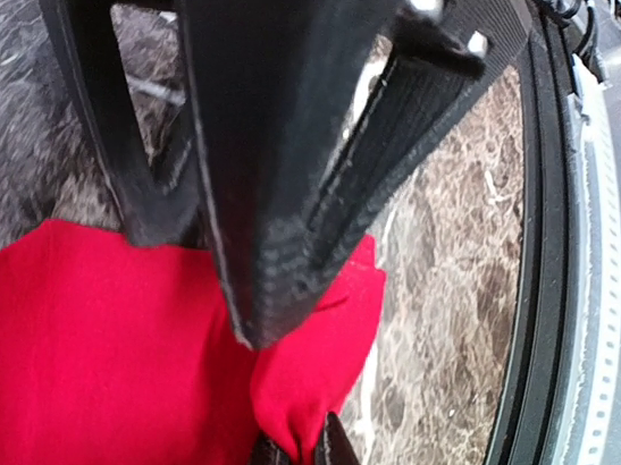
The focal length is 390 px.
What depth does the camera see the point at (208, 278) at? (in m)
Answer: ~0.100 metres.
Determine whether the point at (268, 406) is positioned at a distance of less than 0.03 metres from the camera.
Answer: No.
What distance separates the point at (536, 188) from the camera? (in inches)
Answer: ~7.2 inches.
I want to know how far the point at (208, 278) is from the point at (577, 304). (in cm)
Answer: ~19.1 centimetres.
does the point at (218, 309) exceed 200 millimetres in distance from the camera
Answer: No.
